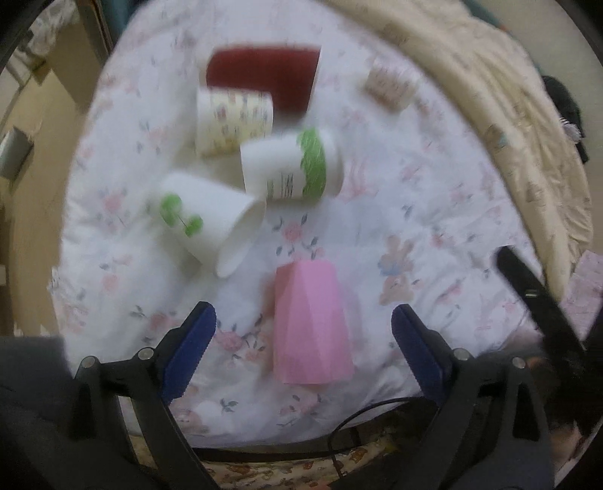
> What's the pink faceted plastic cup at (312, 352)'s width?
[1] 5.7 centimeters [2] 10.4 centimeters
[1] 5.7 centimeters
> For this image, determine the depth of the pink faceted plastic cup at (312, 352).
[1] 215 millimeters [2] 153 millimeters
[2] 153 millimeters
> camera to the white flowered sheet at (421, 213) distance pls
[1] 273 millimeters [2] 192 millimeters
[1] 273 millimeters
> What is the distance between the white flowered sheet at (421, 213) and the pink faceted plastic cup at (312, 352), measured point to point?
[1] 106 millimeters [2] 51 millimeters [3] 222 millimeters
[3] 222 millimeters
